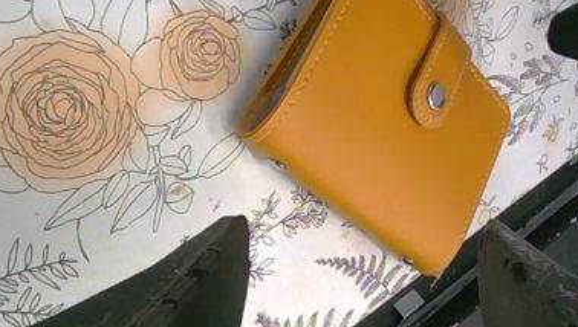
Q1. Tell me: the spot at pixel (560, 271) or the spot at pixel (146, 118), which is nearer the camera?
A1. the spot at pixel (560, 271)

Q2. Which is more close to camera, the spot at pixel (435, 158) or the spot at pixel (506, 217)?
A2. the spot at pixel (435, 158)

Q3. How far is it from the spot at pixel (435, 158) over to the spot at pixel (561, 326)?
A3. around 15.7 cm

Q4. What's the 3D distance the spot at pixel (506, 217) to the spot at pixel (130, 268)?
A4. around 18.4 cm

Q5. Measure how far the spot at pixel (146, 118) and the spot at pixel (560, 271) are from each other.
A5. around 12.1 cm

Q6. Please report the distance between the lens and the spot at pixel (121, 203).
A6. around 18.6 cm

